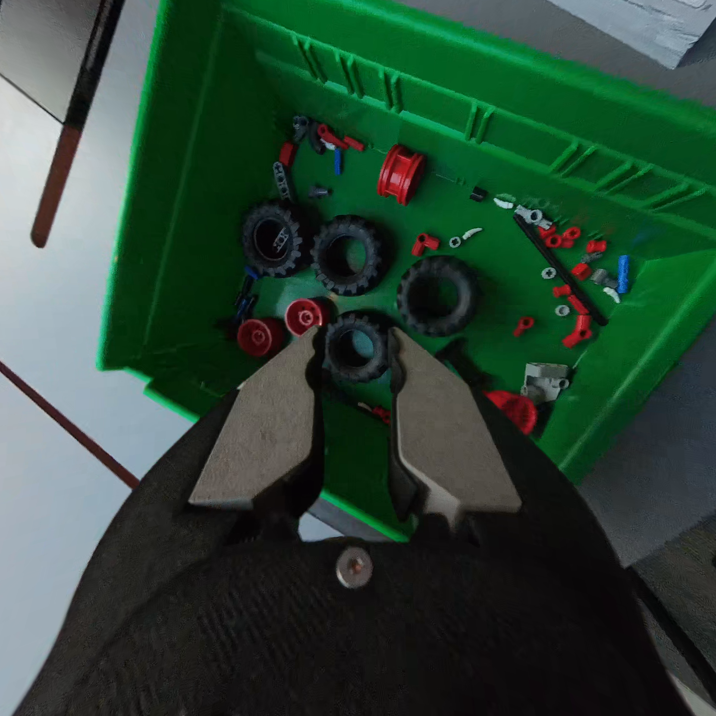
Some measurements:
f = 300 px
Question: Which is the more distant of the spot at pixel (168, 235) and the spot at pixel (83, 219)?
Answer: spot at pixel (83, 219)

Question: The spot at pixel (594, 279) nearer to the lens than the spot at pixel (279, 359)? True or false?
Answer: False.

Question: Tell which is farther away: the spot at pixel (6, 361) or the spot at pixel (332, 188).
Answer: spot at pixel (6, 361)

